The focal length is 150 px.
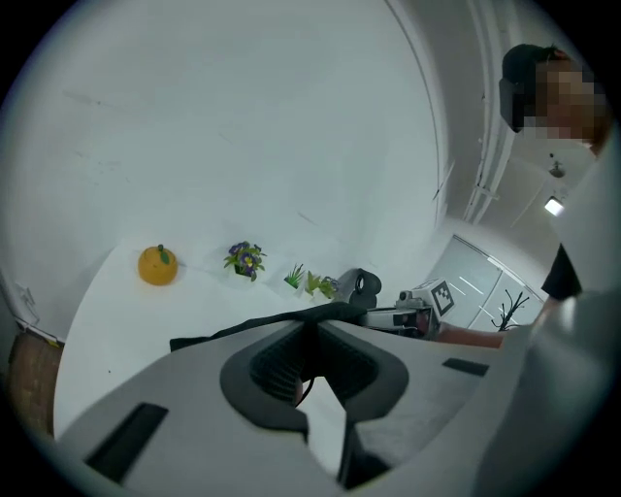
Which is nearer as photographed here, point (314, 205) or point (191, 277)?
point (191, 277)

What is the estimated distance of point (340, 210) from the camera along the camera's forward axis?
604mm

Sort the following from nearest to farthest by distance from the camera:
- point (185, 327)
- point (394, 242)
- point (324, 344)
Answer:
point (324, 344), point (185, 327), point (394, 242)

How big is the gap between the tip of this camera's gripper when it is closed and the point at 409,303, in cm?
23.7

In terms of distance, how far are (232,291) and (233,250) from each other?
0.434ft

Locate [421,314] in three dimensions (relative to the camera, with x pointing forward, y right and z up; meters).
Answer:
(0.200, 0.190, -0.113)

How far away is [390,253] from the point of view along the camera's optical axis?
1212mm

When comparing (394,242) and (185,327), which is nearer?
(185,327)

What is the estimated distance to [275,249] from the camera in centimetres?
52.5

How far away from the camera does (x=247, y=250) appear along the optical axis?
40.9 centimetres

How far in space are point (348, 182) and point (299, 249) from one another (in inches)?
13.34

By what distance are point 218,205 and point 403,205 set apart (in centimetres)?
109.1

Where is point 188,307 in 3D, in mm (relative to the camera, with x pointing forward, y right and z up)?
(276, -284, -139)

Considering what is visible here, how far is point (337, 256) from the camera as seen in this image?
764 millimetres

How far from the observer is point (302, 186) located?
456 mm

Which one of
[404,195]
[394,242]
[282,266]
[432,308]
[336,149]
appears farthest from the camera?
[394,242]

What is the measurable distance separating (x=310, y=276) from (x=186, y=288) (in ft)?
1.554

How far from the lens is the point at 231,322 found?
32.7 cm

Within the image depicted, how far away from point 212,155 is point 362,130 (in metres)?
0.521

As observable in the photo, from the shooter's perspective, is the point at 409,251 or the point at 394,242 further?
the point at 409,251

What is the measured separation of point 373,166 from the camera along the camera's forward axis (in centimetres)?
57.8

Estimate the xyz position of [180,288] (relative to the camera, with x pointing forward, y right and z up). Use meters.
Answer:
(0.298, -0.326, -0.103)

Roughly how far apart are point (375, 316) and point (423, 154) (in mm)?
1173

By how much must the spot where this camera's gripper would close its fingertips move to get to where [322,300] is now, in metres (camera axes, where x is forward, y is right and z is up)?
(0.561, 0.056, -0.194)

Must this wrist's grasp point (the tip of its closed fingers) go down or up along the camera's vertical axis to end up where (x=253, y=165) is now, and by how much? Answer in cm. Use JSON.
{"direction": "up", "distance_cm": 27.3}

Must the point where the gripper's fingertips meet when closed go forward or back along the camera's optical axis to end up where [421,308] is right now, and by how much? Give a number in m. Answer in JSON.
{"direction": "forward", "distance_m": 0.098}

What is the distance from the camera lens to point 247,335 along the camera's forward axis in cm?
7.6
